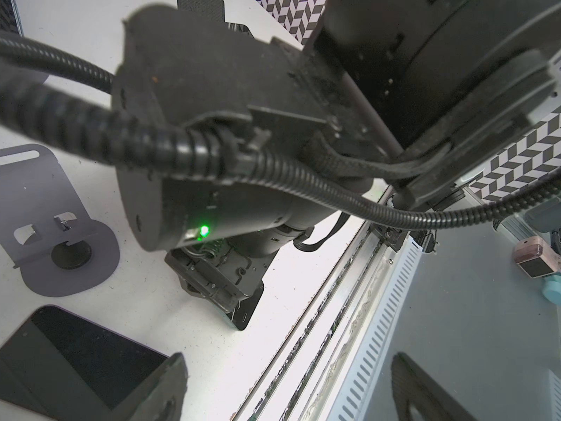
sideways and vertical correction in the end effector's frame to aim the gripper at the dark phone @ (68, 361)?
204 mm left, then 127 mm down.

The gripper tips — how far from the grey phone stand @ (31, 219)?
Around 255 mm.

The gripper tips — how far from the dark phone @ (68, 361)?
Around 255 mm.

